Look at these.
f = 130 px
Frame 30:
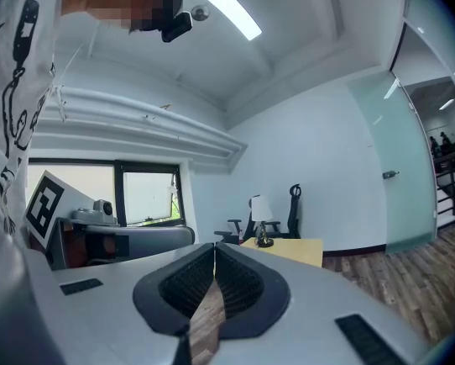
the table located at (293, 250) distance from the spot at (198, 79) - 2.8 meters
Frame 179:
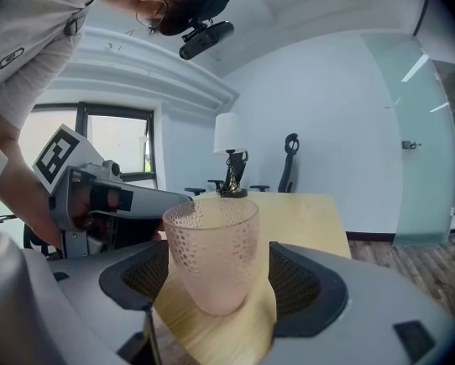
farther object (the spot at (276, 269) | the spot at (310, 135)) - The spot at (310, 135)
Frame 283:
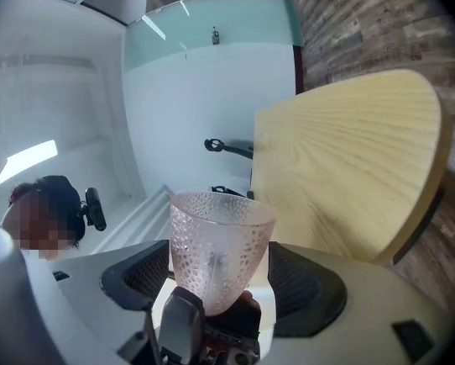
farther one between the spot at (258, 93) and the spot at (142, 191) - The spot at (142, 191)
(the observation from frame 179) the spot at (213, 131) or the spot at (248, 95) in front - The spot at (248, 95)
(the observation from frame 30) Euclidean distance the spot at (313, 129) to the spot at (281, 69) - 1.4 meters
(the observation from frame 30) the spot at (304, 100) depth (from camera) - 1.6 meters
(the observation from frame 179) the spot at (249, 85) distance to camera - 1.6 meters
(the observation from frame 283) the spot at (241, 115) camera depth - 1.4 meters
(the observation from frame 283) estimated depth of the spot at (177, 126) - 1.5 meters
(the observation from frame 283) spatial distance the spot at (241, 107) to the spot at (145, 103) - 1.3 meters
